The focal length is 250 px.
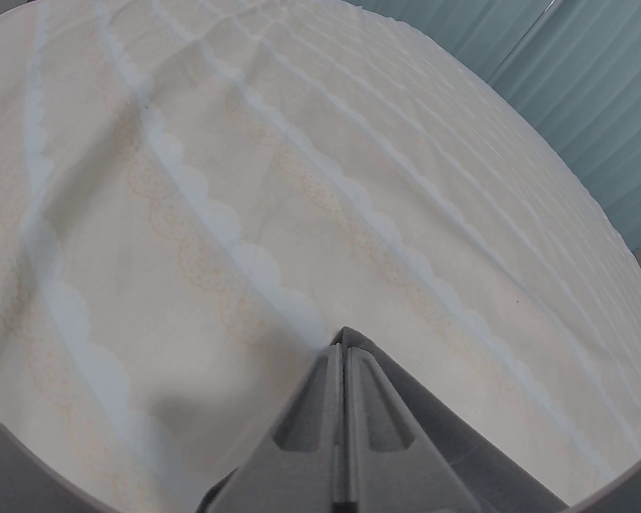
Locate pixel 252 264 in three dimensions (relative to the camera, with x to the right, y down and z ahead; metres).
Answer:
(-0.031, 0.004, 0.115)

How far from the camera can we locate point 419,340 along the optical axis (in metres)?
0.128

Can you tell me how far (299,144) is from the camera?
16.1cm

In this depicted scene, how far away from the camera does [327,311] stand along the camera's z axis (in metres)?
0.118

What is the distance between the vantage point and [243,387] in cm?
9.2

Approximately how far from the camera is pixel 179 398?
0.082 meters

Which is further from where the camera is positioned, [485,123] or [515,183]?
[485,123]

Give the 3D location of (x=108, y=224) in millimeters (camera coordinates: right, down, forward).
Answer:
(-98, -12, 97)

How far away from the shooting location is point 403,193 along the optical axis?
0.176 m

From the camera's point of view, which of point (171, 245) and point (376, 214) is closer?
point (171, 245)

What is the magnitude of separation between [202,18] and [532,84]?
4.510 feet

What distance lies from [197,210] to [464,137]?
337 millimetres

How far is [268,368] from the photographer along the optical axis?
98 millimetres

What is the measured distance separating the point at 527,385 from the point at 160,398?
21.4 cm

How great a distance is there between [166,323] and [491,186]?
317 millimetres

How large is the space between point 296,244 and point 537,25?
1.456 metres

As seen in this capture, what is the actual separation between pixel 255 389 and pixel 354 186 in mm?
128

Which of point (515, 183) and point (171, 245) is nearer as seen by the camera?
point (171, 245)

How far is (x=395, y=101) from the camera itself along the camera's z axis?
256 mm

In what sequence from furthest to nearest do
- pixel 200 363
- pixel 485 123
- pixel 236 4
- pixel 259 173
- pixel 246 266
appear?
pixel 485 123 → pixel 236 4 → pixel 259 173 → pixel 246 266 → pixel 200 363

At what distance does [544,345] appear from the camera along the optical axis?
0.160m

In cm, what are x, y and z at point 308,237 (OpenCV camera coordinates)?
(-0.6, -1.0, 13.2)

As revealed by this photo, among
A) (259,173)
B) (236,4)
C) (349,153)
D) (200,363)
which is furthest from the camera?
(236,4)
